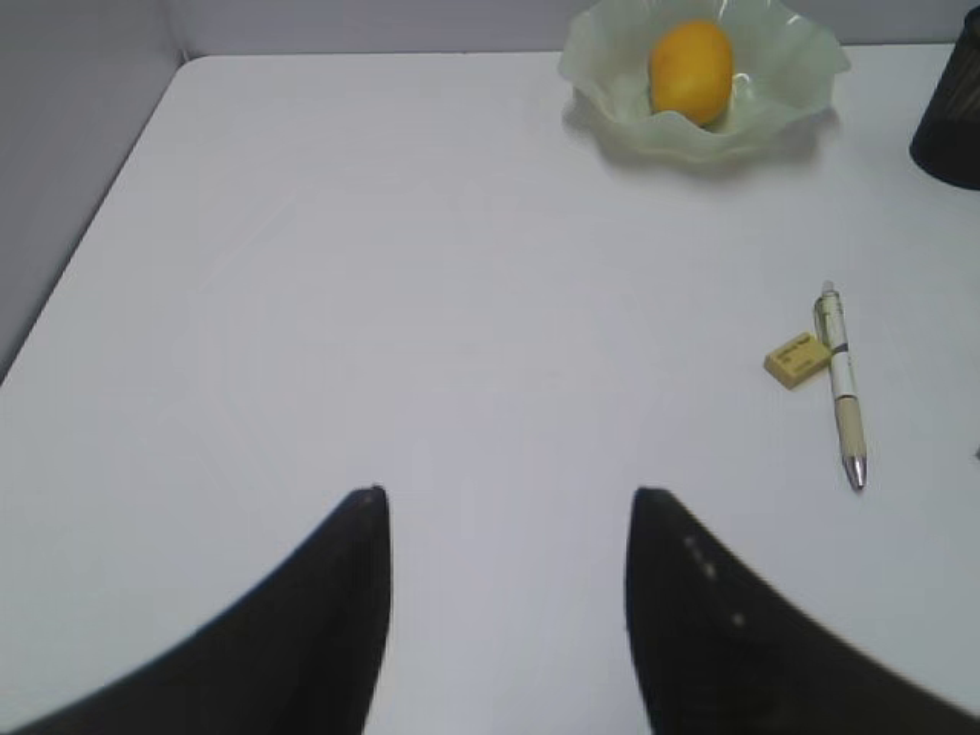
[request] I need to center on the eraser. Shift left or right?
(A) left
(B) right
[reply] B
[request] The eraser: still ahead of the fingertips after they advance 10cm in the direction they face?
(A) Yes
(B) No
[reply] A
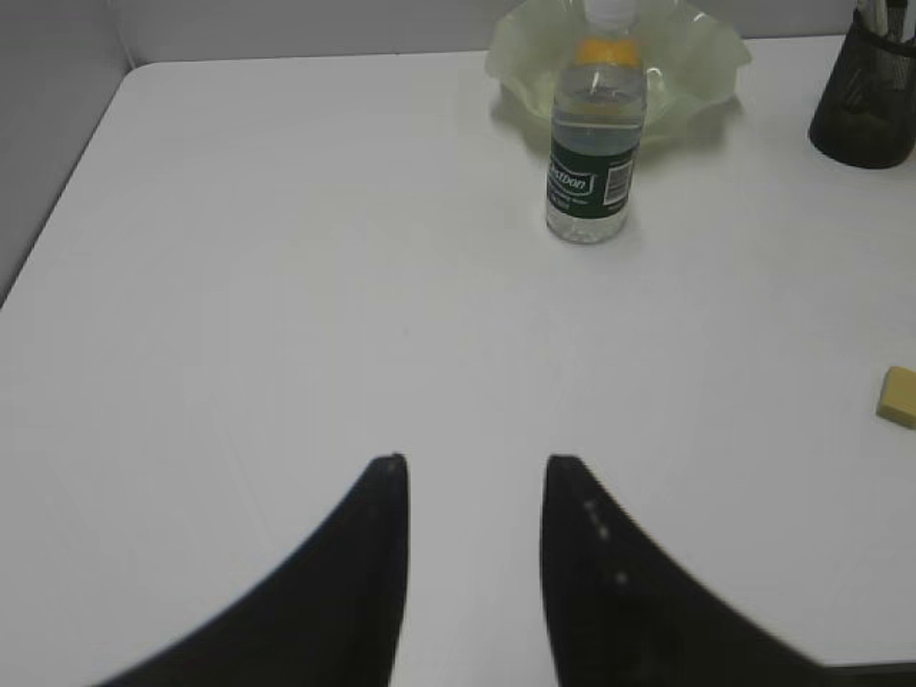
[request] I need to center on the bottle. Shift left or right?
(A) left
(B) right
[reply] B
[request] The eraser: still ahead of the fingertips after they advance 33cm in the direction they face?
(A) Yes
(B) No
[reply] B
